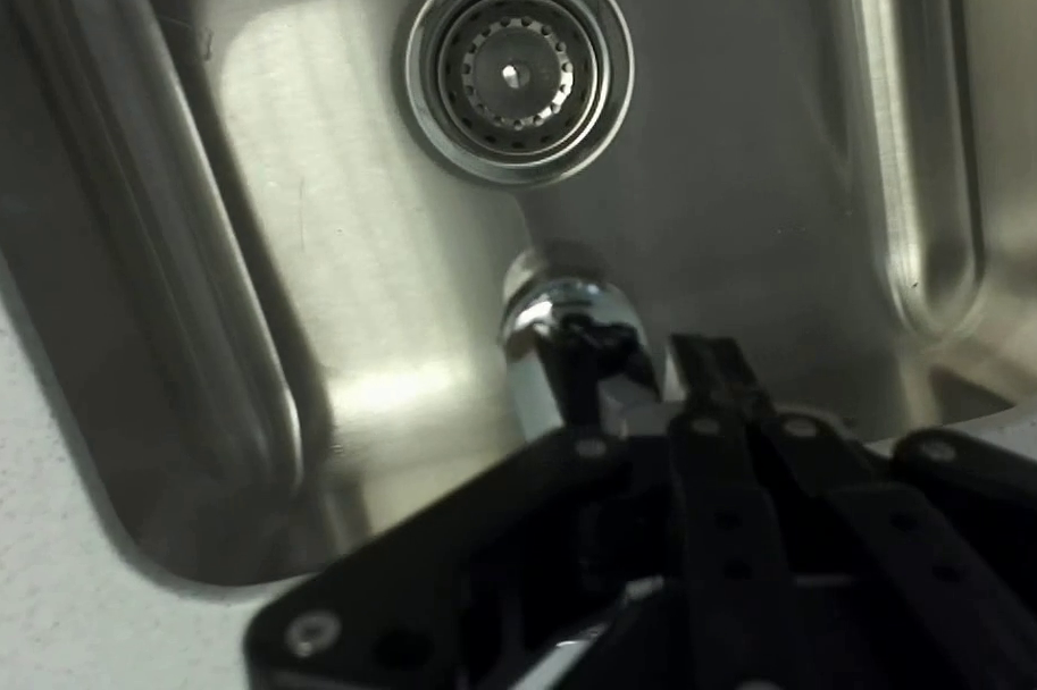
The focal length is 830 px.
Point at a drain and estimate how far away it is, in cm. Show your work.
Pixel: (520, 52)
Edge pixels: (404, 66), (632, 66)
Span in pixels = 632 - 404 = 228 px
Physical span ≈ 11.7 cm
Depth = focal length · physical span / span in pixels = 830 · 11.7 / 228 = 42.6 cm
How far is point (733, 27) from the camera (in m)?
0.422
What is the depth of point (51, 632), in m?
0.320
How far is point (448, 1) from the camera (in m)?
0.416
